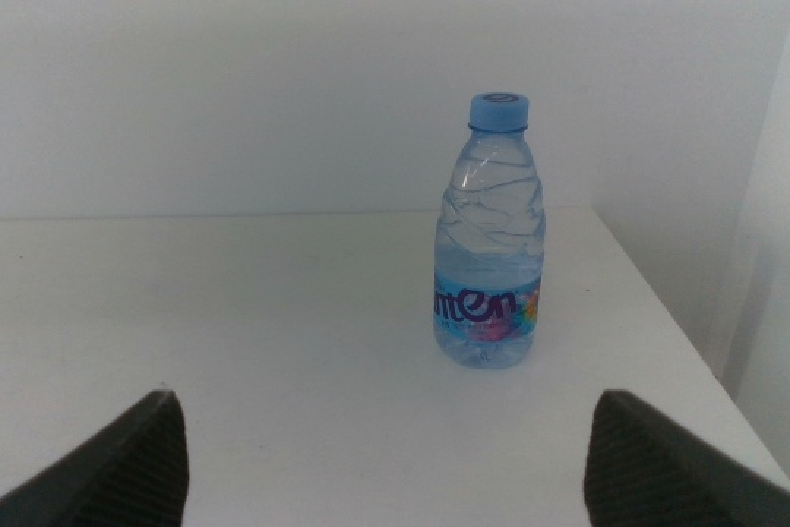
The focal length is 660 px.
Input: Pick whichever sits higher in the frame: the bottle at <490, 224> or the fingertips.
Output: The bottle at <490, 224> is higher in the frame.
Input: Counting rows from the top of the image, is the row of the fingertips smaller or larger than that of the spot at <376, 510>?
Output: The row number is smaller for the fingertips.
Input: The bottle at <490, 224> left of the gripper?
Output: no
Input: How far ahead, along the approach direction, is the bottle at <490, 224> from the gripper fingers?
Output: Looks like 253 millimeters.
